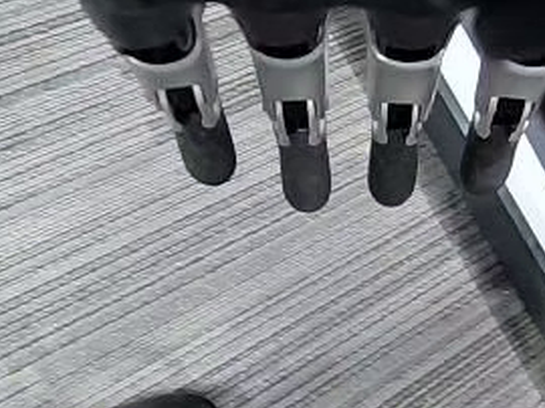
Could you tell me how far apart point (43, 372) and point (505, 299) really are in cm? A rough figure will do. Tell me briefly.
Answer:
Close to 41 cm.
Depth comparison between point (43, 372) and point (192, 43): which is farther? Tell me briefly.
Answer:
The farther one is point (43, 372).
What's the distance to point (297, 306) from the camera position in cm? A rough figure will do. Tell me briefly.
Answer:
Its depth is about 56 cm.
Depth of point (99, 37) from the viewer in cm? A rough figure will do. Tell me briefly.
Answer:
Point (99, 37) sits about 60 cm away.
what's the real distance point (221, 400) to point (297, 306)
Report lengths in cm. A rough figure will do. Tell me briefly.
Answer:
I'd say 10 cm.
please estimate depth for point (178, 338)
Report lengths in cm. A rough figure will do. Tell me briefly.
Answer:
The camera is 53 cm from point (178, 338).
